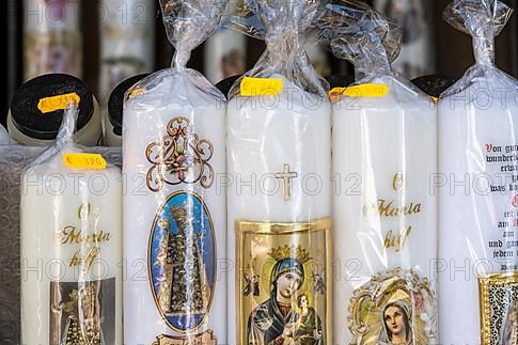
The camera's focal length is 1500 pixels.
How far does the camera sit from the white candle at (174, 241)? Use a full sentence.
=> The distance between the lens and the white candle at (174, 241) is 847 millimetres.
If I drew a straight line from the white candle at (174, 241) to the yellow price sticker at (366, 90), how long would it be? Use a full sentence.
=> The distance from the white candle at (174, 241) to the yellow price sticker at (366, 90) is 139 millimetres.
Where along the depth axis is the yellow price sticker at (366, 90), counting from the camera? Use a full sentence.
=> The distance between the camera and the yellow price sticker at (366, 90) comes out to 853 millimetres.
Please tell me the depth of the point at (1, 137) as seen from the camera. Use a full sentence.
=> From where the picture was taken, the point at (1, 137) is about 945 millimetres away.
